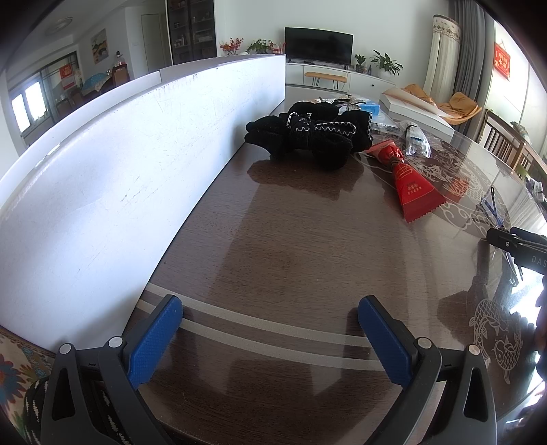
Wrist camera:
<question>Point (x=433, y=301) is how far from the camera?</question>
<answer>11.0 cm</answer>
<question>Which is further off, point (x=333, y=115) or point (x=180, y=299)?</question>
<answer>point (x=333, y=115)</answer>
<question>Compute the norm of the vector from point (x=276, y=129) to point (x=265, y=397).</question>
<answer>21.0 cm</answer>
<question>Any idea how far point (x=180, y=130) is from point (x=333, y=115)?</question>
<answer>17.9 cm</answer>
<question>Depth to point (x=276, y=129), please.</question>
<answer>18.4 cm</answer>
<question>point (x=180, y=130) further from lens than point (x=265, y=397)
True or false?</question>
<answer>true</answer>
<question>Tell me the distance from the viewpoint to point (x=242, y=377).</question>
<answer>9.2 cm</answer>
